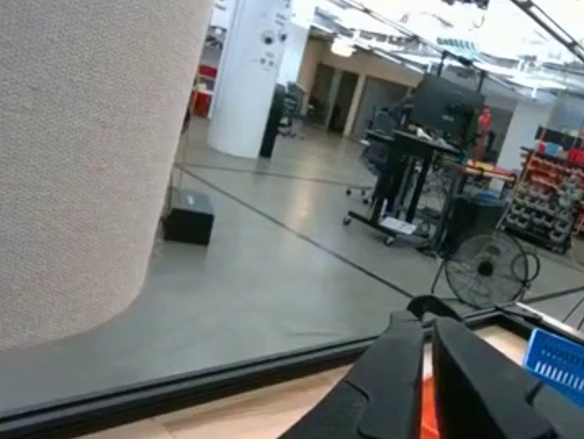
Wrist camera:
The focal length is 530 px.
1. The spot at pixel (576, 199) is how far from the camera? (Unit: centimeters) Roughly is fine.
379 centimeters
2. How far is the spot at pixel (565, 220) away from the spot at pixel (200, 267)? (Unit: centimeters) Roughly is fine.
282 centimeters
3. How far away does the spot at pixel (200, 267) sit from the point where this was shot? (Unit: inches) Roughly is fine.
101 inches
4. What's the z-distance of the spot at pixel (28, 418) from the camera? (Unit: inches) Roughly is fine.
14 inches
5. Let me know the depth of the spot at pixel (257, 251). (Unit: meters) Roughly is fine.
2.99 meters
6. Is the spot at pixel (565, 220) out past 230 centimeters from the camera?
yep
